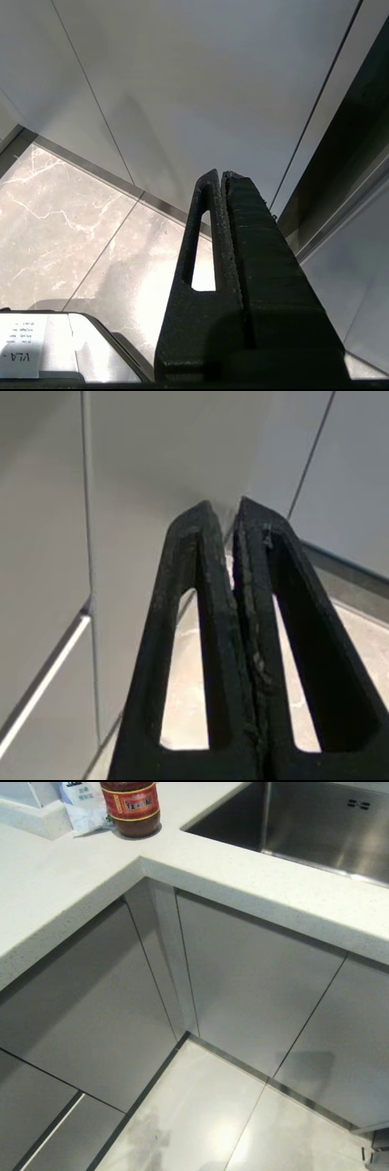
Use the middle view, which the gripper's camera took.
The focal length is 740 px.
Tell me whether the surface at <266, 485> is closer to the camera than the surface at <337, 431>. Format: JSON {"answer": false}
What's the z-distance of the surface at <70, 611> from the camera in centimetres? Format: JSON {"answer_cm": 48.3}
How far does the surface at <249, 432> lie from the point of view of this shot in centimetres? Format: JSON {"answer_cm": 70.4}
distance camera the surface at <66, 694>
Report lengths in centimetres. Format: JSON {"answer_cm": 56.9}
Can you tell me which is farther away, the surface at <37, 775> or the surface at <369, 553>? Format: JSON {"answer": "surface at <369, 553>"}
